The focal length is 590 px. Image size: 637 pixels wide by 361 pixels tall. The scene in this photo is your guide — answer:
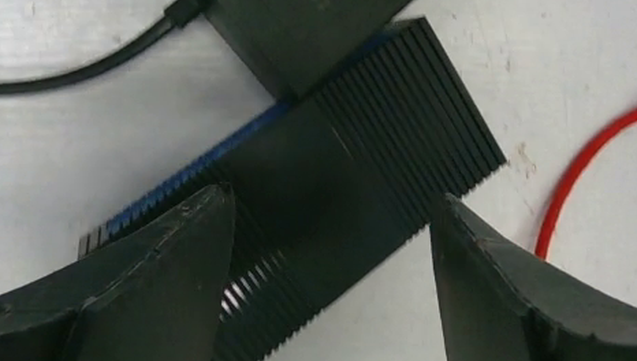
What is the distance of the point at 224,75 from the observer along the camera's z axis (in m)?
0.213

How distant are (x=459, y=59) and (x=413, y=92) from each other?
4.5 centimetres

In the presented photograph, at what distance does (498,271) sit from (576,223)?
200 millimetres

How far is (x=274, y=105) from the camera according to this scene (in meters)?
0.215

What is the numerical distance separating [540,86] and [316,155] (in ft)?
0.382

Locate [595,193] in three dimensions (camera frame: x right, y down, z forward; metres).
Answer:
(0.129, 0.006, 0.270)

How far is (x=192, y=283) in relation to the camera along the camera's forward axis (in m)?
0.119

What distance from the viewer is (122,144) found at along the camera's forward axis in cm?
20.6

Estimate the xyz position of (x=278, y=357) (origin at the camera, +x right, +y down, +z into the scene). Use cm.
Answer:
(-1.5, 6.8, 23.5)

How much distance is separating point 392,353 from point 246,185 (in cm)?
10.4

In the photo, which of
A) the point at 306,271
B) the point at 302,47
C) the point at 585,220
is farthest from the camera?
the point at 585,220

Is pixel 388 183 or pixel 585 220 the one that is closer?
pixel 388 183

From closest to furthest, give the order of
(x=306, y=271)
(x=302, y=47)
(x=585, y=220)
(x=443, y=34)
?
(x=302, y=47)
(x=306, y=271)
(x=443, y=34)
(x=585, y=220)

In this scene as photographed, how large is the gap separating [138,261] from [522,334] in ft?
0.197

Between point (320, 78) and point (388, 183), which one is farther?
point (388, 183)

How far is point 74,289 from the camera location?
0.286 feet

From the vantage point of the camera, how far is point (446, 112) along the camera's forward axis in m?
0.212

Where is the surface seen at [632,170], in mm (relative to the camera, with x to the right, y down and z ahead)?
(151, -5, 275)

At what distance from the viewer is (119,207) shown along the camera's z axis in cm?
20.9

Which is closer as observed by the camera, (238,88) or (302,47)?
(302,47)

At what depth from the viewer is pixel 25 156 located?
0.198 metres

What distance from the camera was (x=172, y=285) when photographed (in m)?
0.106
